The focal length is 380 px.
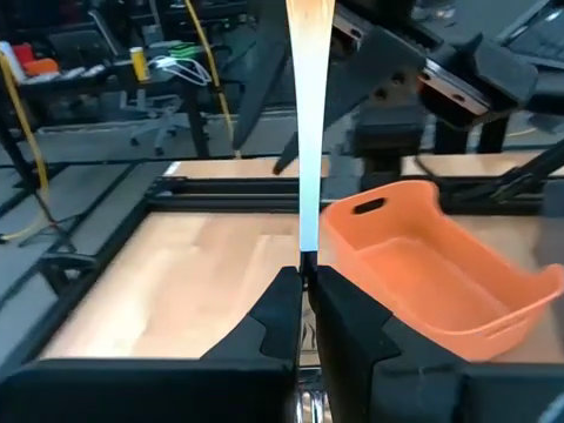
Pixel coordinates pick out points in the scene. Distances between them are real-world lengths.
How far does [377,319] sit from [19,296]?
6.822 ft

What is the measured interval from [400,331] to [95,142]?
3566 millimetres

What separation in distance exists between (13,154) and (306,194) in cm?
293.0

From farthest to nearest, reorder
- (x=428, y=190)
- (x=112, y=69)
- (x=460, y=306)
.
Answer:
(x=112, y=69), (x=428, y=190), (x=460, y=306)

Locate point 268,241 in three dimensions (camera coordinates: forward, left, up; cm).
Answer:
(51.7, 1.9, -4.1)

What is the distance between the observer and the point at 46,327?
0.414 metres

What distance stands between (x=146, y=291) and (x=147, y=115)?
2938 millimetres

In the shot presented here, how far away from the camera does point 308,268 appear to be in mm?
103

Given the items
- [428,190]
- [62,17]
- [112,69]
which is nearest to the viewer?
[428,190]

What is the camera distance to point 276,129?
9.820 ft

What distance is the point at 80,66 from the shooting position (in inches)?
75.95

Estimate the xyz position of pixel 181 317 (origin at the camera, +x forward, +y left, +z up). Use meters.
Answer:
(0.422, 0.113, -0.119)

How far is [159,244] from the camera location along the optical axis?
0.538 m

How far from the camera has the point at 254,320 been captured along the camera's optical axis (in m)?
0.071

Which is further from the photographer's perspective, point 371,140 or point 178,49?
point 178,49

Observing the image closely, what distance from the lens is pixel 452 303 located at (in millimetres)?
397

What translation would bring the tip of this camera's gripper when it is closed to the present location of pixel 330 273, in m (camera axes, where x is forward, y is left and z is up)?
(-0.011, -0.006, 0.004)

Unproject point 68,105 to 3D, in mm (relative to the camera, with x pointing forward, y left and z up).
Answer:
(3463, 1989, 991)

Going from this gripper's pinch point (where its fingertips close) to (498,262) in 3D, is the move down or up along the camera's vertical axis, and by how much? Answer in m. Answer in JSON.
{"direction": "down", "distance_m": 0.030}

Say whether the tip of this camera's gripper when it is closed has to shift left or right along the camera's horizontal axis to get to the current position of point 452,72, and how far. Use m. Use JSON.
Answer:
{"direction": "right", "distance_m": 0.078}

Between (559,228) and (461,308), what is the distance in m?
0.135

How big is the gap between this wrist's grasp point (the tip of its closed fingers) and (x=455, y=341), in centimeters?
22.5

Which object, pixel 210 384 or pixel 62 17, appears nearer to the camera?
pixel 210 384

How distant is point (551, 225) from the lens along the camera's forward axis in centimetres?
41.0

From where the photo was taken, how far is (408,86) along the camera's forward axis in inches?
7.51

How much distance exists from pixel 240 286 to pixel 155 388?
428 millimetres

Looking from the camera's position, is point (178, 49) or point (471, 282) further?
point (178, 49)
